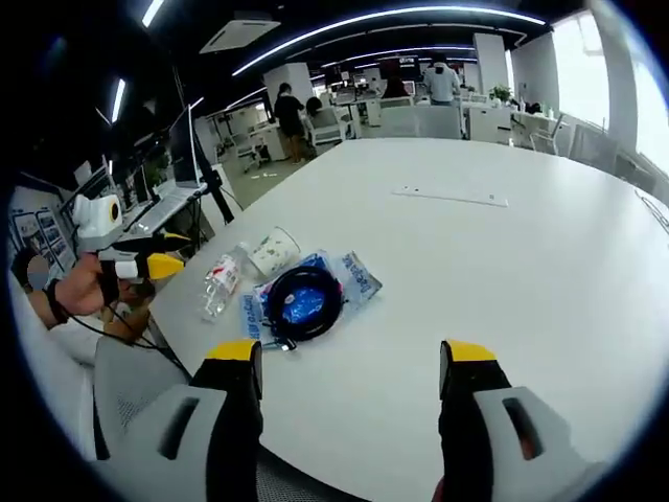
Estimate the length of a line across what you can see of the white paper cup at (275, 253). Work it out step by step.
True size: about 8.2 cm
Edges: (259, 270), (292, 237)
Size in pixels = sqrt((292 - 259)^2 + (270 - 237)^2) = 47 px
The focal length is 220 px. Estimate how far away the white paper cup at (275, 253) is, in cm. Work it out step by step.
Depth = focal length * true size / size in pixels = 220 * 8.2 / 47 = 38.4 cm
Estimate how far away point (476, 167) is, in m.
0.599
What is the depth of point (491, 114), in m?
2.166
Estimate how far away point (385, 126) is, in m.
1.096
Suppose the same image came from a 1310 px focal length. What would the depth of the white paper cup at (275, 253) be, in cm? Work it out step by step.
Depth = focal length * true size / size in pixels = 1310 * 8.2 / 47 = 228.6 cm
